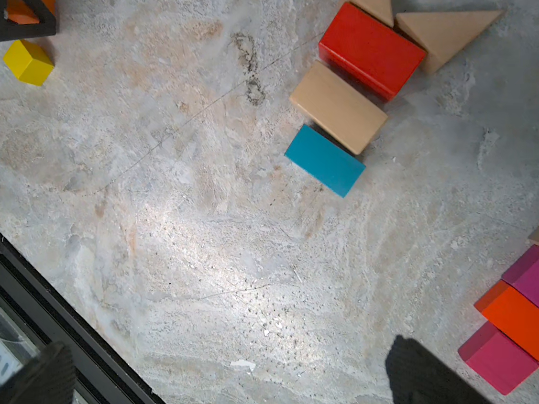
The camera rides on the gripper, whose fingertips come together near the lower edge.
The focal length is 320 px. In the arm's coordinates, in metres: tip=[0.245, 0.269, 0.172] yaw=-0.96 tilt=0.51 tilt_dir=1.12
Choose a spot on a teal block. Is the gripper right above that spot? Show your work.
Teal block: at (324, 158)
Where the gripper would land: (283, 262)
Error right in the image ~ 0.030 m
Error up in the image ~ 0.074 m
Image right, in the arm's axes = (cos(yaw), sin(yaw)) = (cos(-0.96), sin(-0.96)) = (0.574, -0.819)
Image up, in the arm's axes = (-sin(yaw), cos(yaw)) = (0.819, 0.574)
Move = error right * image right + error up * image up = 0.030 * (0.574, -0.819) + 0.074 * (0.819, 0.574) = (0.078, 0.018) m
Goal = tip + move = (0.245, 0.269) + (0.078, 0.018) = (0.323, 0.287) m
Length of the move = sqrt(0.078**2 + 0.018**2) = 0.080 m
Lined up (within 0.02 m)? 0.080 >= 0.02, so no
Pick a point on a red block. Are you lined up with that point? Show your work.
Red block: at (371, 50)
Where the gripper would land: (283, 262)
Error right in the image ~ 0.058 m
Error up in the image ~ 0.137 m
Image right, in the arm's axes = (cos(yaw), sin(yaw)) = (cos(-0.96), sin(-0.96)) = (0.574, -0.819)
Image up, in the arm's axes = (-sin(yaw), cos(yaw)) = (0.819, 0.574)
Move = error right * image right + error up * image up = 0.058 * (0.574, -0.819) + 0.137 * (0.819, 0.574) = (0.145, 0.031) m
Goal = tip + move = (0.245, 0.269) + (0.145, 0.031) = (0.390, 0.300) m
Length of the move = sqrt(0.145**2 + 0.031**2) = 0.148 m
Lined up (within 0.02 m)? 0.148 >= 0.02, so no
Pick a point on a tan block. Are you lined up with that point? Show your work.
Tan block: at (338, 106)
Where the gripper would land: (283, 262)
Error right in the image ~ 0.039 m
Error up in the image ~ 0.105 m
Image right, in the arm's axes = (cos(yaw), sin(yaw)) = (cos(-0.96), sin(-0.96)) = (0.574, -0.819)
Image up, in the arm's axes = (-sin(yaw), cos(yaw)) = (0.819, 0.574)
Move = error right * image right + error up * image up = 0.039 * (0.574, -0.819) + 0.105 * (0.819, 0.574) = (0.108, 0.028) m
Goal = tip + move = (0.245, 0.269) + (0.108, 0.028) = (0.353, 0.297) m
Length of the move = sqrt(0.108**2 + 0.028**2) = 0.112 m
Lined up (within 0.02 m)? 0.112 >= 0.02, so no
